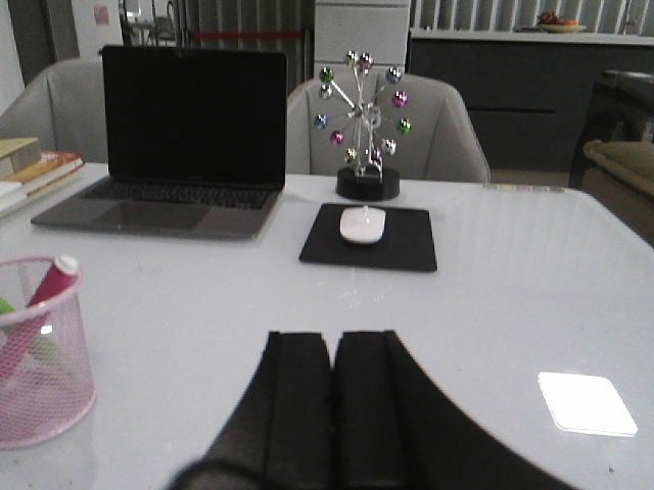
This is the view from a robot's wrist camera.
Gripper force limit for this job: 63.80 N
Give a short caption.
A robot gripper faces a white table with a laptop, a mouse and a pink mesh cup.
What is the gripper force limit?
63.80 N
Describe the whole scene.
A dark gripper reaches in over a white tabletop with a pink mesh cup on the left and a small white square on the right. Farther back are books, an open laptop, a white mouse on a black pad and a stand with shiny colored balls. Grey chairs and a dark counter are visible behind the table.
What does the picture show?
A white table holds an open laptop, a mouse on a black pad, a decoration with colorful balls, some books and a pink mesh cup, with a dark gripper in the foreground.
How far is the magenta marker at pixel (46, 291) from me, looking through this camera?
33 centimeters
